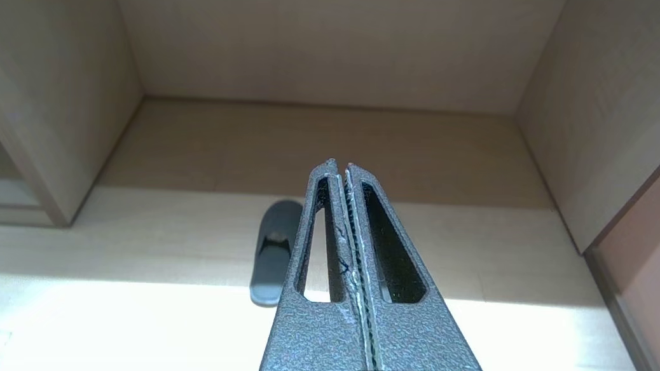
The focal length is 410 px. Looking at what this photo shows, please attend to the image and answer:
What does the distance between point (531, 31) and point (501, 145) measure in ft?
1.028

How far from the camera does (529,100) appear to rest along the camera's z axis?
1.203 meters

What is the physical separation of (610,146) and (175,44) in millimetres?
1111

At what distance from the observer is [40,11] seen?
76.1 cm

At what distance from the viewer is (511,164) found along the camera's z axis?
1.155 m

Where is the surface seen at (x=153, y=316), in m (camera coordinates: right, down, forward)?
(-0.351, 0.261, 0.788)

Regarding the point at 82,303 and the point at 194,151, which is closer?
the point at 82,303

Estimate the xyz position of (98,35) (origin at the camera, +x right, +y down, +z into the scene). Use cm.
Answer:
(-57.0, -37.0, 97.5)

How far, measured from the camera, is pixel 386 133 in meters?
1.217

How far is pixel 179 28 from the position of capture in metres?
1.118

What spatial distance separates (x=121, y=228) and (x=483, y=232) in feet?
2.793

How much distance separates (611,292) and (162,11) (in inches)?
49.83

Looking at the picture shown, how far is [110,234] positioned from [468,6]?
105.1cm

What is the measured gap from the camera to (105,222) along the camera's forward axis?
933mm

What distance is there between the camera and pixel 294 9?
1.084 meters

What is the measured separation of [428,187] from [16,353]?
3.150ft

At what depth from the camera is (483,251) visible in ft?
3.104

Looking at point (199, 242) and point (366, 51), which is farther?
point (366, 51)

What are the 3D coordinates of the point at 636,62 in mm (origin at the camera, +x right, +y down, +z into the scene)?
(591, -238, 815)

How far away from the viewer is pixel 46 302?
0.790 m
